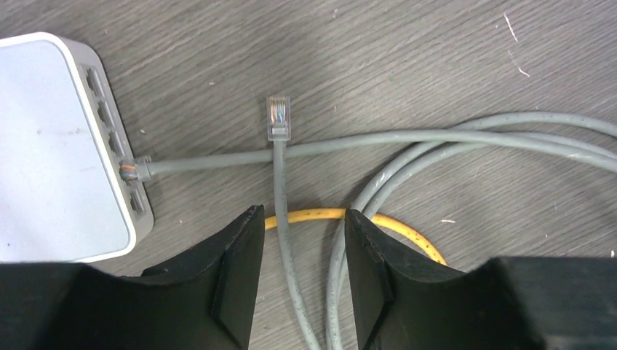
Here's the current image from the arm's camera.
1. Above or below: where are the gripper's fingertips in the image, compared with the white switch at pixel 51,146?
below
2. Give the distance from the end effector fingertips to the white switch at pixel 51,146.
0.117 m
